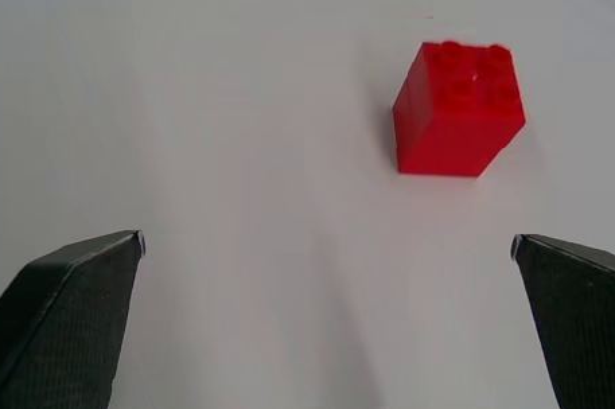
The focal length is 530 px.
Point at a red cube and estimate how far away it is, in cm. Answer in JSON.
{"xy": [459, 108], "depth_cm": 16.6}
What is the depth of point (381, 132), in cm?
20.1
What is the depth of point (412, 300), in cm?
16.6
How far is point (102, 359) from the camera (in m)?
0.08
